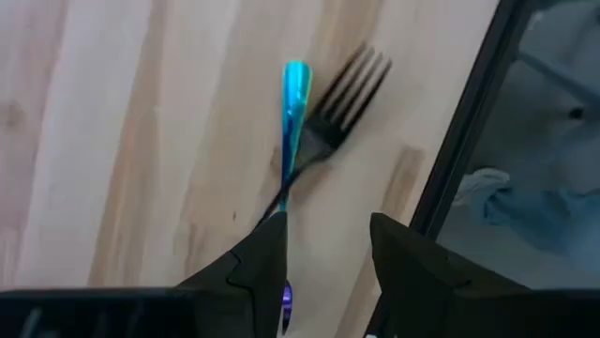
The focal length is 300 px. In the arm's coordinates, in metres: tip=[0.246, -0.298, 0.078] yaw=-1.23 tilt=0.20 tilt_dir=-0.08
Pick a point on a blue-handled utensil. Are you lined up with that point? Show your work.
Blue-handled utensil: pixel (296, 71)
Going straight down, the gripper lands at: (309, 180)
Gap right in the picture ≈ -0.008 m
Gap up in the picture ≈ 0.064 m
Picture right, in the arm's axes = (cos(yaw), sin(yaw)) = (cos(-1.23), sin(-1.23)) = (0.334, -0.942)
Picture up, in the arm's axes = (-sin(yaw), cos(yaw)) = (0.942, 0.334)
Move = gap right × picture right + gap up × picture up = -0.008 × (0.334, -0.942) + 0.064 × (0.942, 0.334) = (0.058, 0.029) m
New position = tip + move = (0.246, -0.298) + (0.058, 0.029) = (0.304, -0.269) m
Distance to move = √(0.058² + 0.029²) = 0.065 m
Lined up (within 0.02 m)? 0.065 ≥ 0.02, so no
